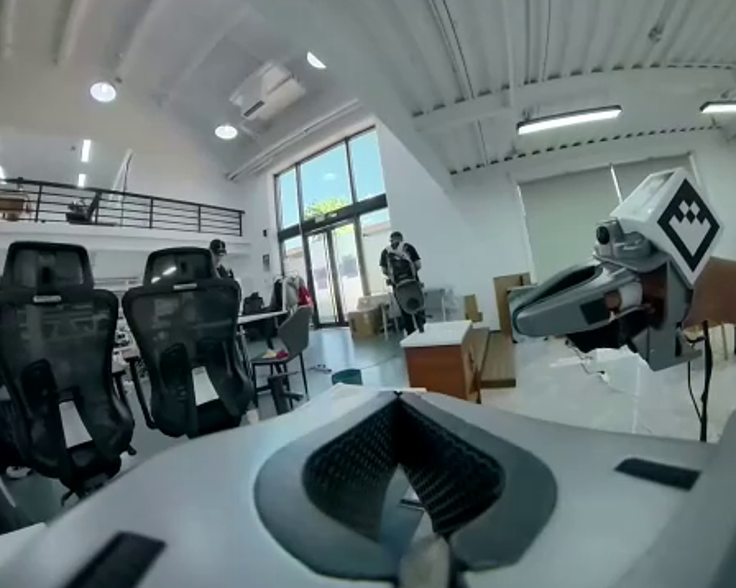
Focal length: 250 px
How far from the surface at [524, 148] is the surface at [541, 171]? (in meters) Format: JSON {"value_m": 0.51}
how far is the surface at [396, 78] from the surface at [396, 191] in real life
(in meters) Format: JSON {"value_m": 2.74}
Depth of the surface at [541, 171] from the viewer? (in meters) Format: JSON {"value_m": 3.14}
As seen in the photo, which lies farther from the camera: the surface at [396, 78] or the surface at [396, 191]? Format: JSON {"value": "surface at [396, 191]"}
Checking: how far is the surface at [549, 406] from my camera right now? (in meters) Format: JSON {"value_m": 1.58}
